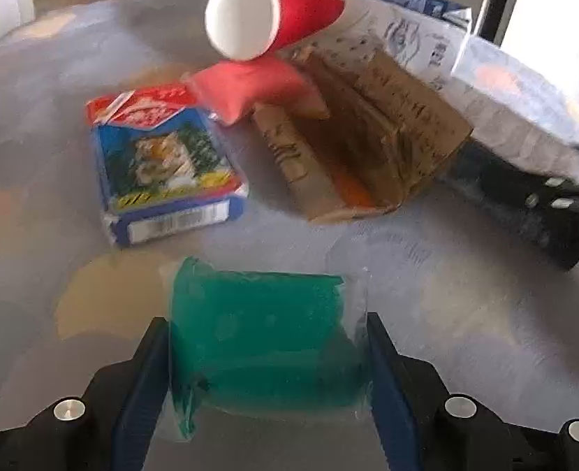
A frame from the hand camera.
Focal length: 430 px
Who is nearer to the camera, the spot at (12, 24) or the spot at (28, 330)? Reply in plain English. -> I'd say the spot at (28, 330).
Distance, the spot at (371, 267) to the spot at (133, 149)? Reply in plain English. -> Looks like 0.118 m.
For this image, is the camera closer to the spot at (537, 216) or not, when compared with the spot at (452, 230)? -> yes
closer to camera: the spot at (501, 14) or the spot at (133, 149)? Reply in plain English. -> I'd say the spot at (133, 149).
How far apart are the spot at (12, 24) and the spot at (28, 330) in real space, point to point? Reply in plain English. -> About 2.261 m apart.
